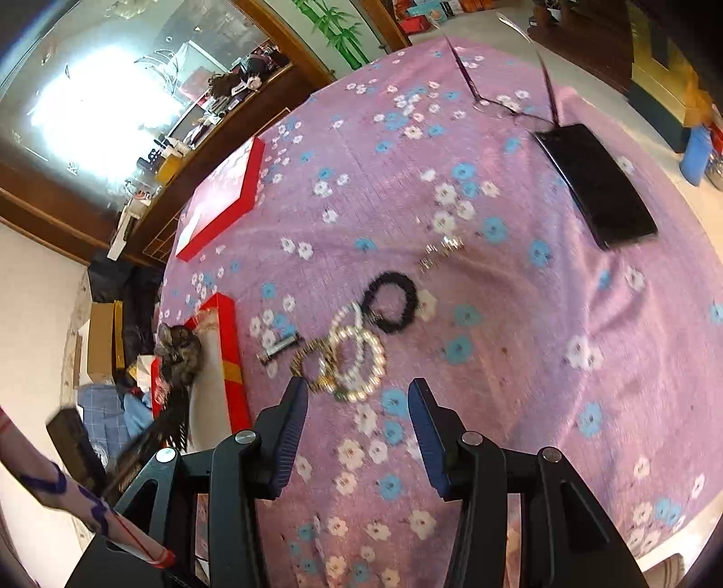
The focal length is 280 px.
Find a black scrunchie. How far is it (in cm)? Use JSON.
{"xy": [395, 278], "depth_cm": 25.8}
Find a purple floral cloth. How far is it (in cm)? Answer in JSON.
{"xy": [551, 339], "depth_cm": 17.2}
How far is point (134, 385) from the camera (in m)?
0.899
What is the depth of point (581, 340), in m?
0.150
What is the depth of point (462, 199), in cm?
24.6
